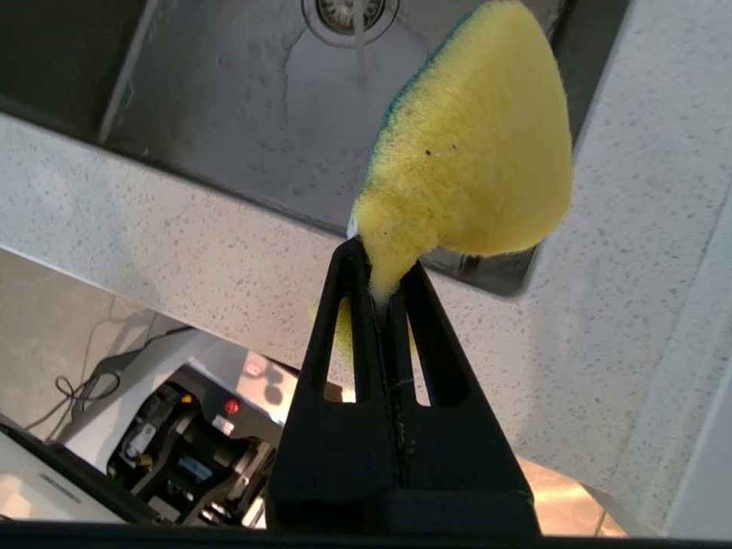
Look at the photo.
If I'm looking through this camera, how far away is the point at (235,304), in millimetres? 367 millimetres
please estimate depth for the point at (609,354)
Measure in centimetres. 35.5 centimetres
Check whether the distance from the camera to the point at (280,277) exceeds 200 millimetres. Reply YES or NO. YES
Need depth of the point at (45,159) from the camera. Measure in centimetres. 37.2 centimetres
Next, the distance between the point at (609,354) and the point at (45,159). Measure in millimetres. 453 millimetres
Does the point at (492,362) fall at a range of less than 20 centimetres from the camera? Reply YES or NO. NO
